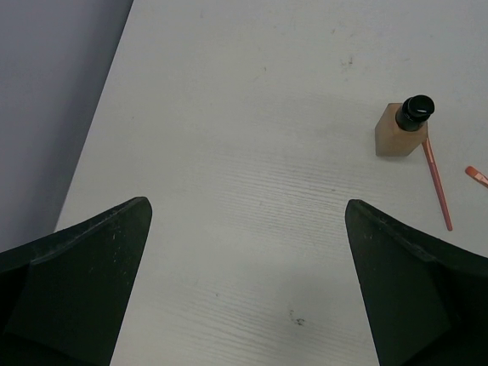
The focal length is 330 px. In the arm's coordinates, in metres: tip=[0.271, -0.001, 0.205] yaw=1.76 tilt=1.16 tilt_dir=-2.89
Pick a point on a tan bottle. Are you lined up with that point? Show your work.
Tan bottle: at (402, 127)
Spot straight below the gripper: (278, 235)
Gap right in the picture ≈ 0.107 m
Gap up in the picture ≈ 0.080 m
Picture right, in the arm's axes = (cos(yaw), sin(yaw)) = (cos(1.76), sin(1.76)) = (-0.188, 0.982)
Picture up, in the arm's axes = (-sin(yaw), cos(yaw)) = (-0.982, -0.188)
Move = gap right · picture right + gap up · picture up = 0.107 · (-0.188, 0.982) + 0.080 · (-0.982, -0.188) = (-0.099, 0.090) m
Goal = tip + move = (0.271, -0.001) + (-0.099, 0.090) = (0.172, 0.089) m
Distance to move = √((-0.099)² + 0.090²) = 0.134 m
Lined up (within 0.02 m)? 0.134 ≥ 0.02, so no
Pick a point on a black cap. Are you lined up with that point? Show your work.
Black cap: at (415, 111)
Spot straight below the gripper: (278, 235)
Gap right in the picture ≈ 0.111 m
Gap up in the picture ≈ 0.084 m
Picture right, in the arm's axes = (cos(yaw), sin(yaw)) = (cos(1.76), sin(1.76)) = (-0.188, 0.982)
Picture up, in the arm's axes = (-sin(yaw), cos(yaw)) = (-0.982, -0.188)
Move = gap right · picture right + gap up · picture up = 0.111 · (-0.188, 0.982) + 0.084 · (-0.982, -0.188) = (-0.103, 0.093) m
Goal = tip + move = (0.271, -0.001) + (-0.103, 0.093) = (0.168, 0.092) m
Distance to move = √((-0.103)² + 0.093²) = 0.139 m
Lined up (within 0.02 m)? 0.139 ≥ 0.02, so no
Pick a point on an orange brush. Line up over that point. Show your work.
Orange brush: at (472, 172)
Spot straight below the gripper: (278, 235)
Gap right in the picture ≈ 0.189 m
Gap up in the picture ≈ 0.058 m
Picture right, in the arm's axes = (cos(yaw), sin(yaw)) = (cos(1.76), sin(1.76)) = (-0.188, 0.982)
Picture up, in the arm's axes = (-sin(yaw), cos(yaw)) = (-0.982, -0.188)
Move = gap right · picture right + gap up · picture up = 0.189 · (-0.188, 0.982) + 0.058 · (-0.982, -0.188) = (-0.092, 0.175) m
Goal = tip + move = (0.271, -0.001) + (-0.092, 0.175) = (0.179, 0.174) m
Distance to move = √((-0.092)² + 0.175²) = 0.198 m
Lined up before moving (within 0.02 m)? 0.198 ≥ 0.02, so no
